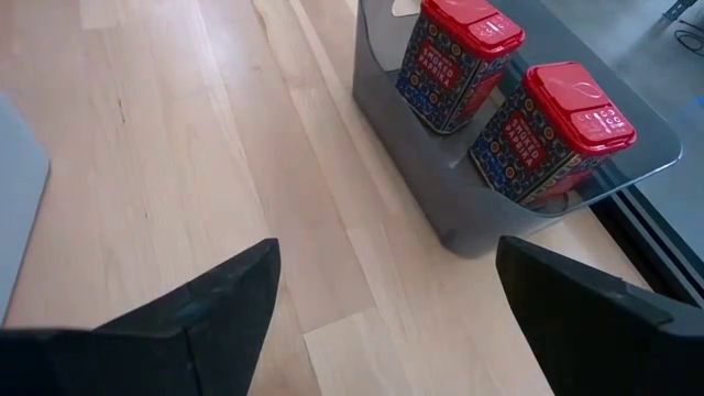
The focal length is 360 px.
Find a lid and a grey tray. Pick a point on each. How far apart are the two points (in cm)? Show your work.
Lid: pixel (597, 131), depth ~ 19.9 cm
Grey tray: pixel (473, 215), depth ~ 19.8 cm
Gap across the image ~ 8.5 cm
Depth gap = 19.9 - 19.8 = 0.1 cm
Straight-line distance = sqrt(gap across the image**2 + depth gap**2) = sqrt(8.5**2 + 0.1**2) = 8.5 cm
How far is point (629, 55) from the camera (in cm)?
197.9
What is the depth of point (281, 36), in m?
0.324
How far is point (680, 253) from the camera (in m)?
0.246
